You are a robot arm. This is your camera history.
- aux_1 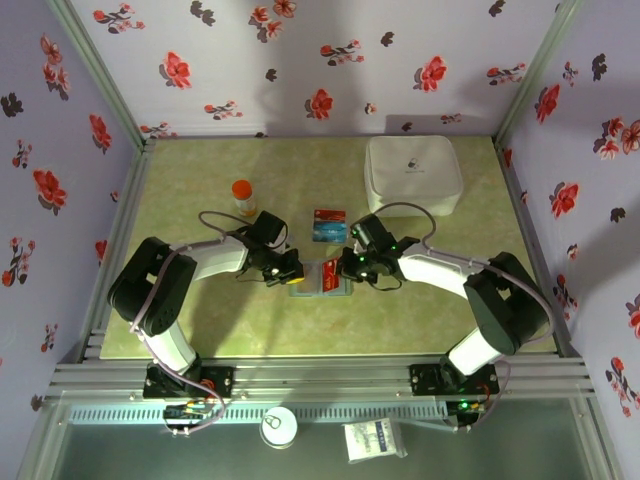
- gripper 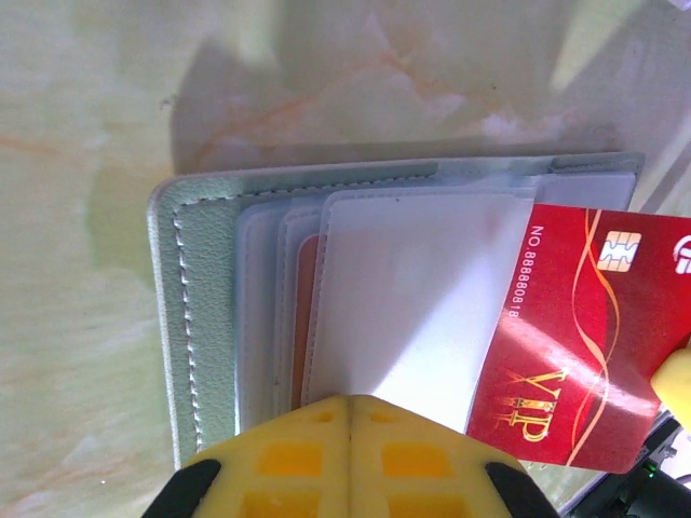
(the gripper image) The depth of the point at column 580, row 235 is 0.11 metres.
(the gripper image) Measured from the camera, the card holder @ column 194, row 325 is 0.07 metres away.
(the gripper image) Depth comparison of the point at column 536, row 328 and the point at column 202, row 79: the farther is the point at column 536, row 328.
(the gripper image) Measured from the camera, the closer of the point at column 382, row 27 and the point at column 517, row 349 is the point at column 382, row 27.
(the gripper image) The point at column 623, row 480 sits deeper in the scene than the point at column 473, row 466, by 0.30 metres.
